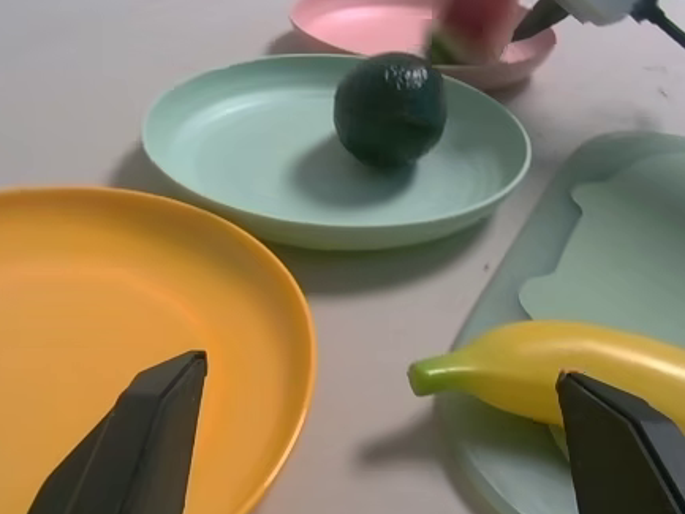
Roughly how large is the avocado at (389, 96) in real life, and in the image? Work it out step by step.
True size ≈ 5.2 cm
Edges: (389, 54), (389, 166)
Size in pixels = 166 - 54 = 112 px
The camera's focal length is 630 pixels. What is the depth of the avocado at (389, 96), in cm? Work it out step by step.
Distance = focal length × true size / size in pixels = 630 × 5.2 / 112 = 29.2 cm
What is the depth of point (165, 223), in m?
0.256
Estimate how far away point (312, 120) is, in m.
0.359
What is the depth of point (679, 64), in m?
0.485
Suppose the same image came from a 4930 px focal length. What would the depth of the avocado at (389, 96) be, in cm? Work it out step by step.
Distance = focal length × true size / size in pixels = 4930 × 5.2 / 112 = 228.9 cm
